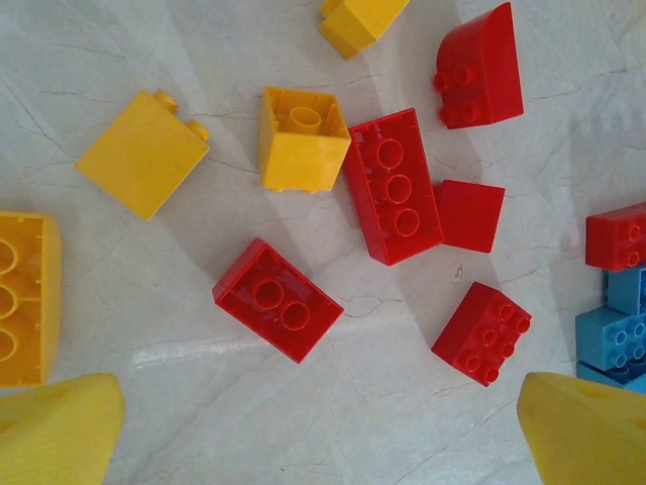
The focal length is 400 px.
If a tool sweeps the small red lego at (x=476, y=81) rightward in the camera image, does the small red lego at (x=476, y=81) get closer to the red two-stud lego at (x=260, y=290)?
no
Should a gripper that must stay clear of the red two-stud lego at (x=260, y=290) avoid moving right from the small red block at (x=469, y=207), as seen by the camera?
no
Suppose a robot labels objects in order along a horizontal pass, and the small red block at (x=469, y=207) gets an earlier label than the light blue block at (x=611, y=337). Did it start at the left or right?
left
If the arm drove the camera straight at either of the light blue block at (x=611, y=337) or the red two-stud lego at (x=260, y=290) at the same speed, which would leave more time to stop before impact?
the light blue block
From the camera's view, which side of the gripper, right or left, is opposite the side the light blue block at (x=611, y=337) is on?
left
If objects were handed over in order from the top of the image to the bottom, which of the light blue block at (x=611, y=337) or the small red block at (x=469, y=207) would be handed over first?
the small red block
